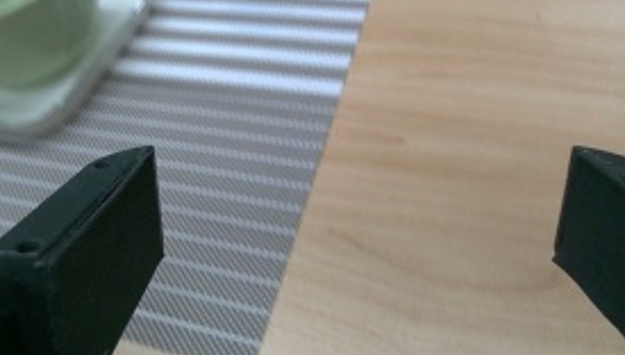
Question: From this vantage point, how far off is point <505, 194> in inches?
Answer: Roughly 9.0 inches

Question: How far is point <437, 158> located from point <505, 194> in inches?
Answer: Roughly 1.4 inches

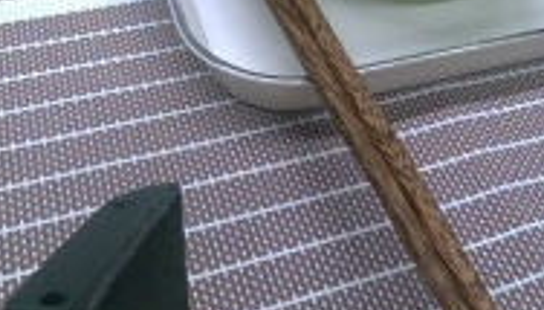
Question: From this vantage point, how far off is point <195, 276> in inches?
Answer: Roughly 5.7 inches

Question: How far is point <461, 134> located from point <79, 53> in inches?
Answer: Roughly 4.4 inches

